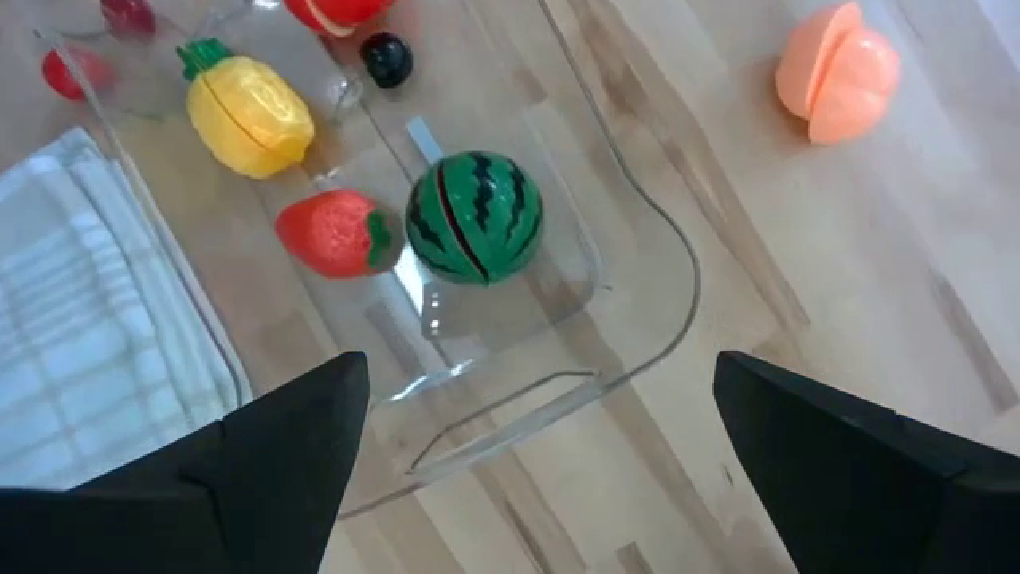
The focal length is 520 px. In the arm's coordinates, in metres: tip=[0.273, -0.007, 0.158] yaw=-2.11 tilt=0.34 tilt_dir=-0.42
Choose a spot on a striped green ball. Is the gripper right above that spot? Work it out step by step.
Striped green ball: at (475, 209)
Spot straight below the gripper: (540, 315)
Offset right in the picture: about -0.028 m
Offset up in the picture: about 0.047 m
Picture right, in the arm's axes = (cos(yaw), sin(yaw)) = (cos(-2.11), sin(-2.11)) = (-0.513, -0.858)
Picture up, in the arm's axes = (-sin(yaw), cos(yaw)) = (0.858, -0.513)
Move = offset right * picture right + offset up * picture up = -0.028 * (-0.513, -0.858) + 0.047 * (0.858, -0.513) = (0.055, 0.000) m
Goal = tip + move = (0.273, -0.007) + (0.055, 0.000) = (0.328, -0.007) m
Distance to move = sqrt(0.055^2 + 0.000^2) = 0.055 m
Lined up (within 0.02 m)? 0.055 >= 0.02, so no
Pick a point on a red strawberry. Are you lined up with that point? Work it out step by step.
Red strawberry: at (335, 233)
Spot straight below the gripper: (540, 315)
Offset right in the picture: about -0.093 m
Offset up in the picture: about 0.039 m
Picture right, in the arm's axes = (cos(yaw), sin(yaw)) = (cos(-2.11), sin(-2.11)) = (-0.513, -0.858)
Picture up, in the arm's axes = (-sin(yaw), cos(yaw)) = (0.858, -0.513)
Move = offset right * picture right + offset up * picture up = -0.093 * (-0.513, -0.858) + 0.039 * (0.858, -0.513) = (0.081, 0.060) m
Goal = tip + move = (0.273, -0.007) + (0.081, 0.060) = (0.354, 0.053) m
Distance to move = sqrt(0.081^2 + 0.060^2) = 0.101 m
Lined up (within 0.02 m)? 0.101 >= 0.02, so no
